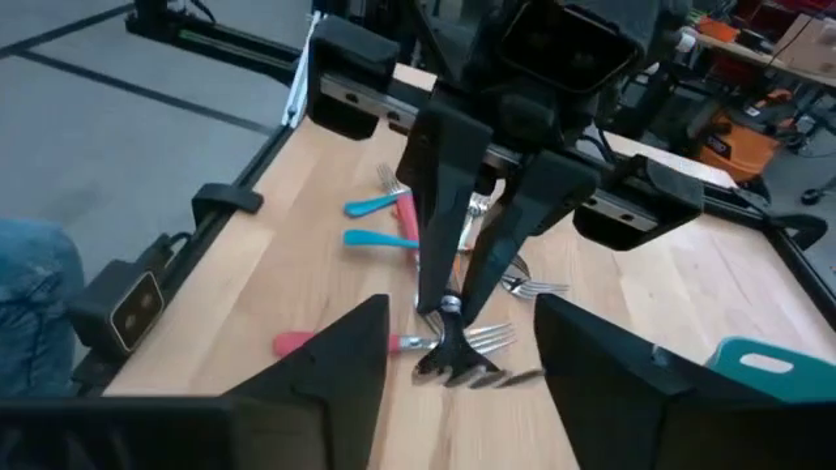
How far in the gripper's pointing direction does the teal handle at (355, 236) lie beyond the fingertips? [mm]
282 millimeters
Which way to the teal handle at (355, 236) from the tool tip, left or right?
left
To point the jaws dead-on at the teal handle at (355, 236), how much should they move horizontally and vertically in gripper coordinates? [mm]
left by 74 millimeters, down by 87 millimeters
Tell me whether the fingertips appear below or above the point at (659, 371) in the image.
above
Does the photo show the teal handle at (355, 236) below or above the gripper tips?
above
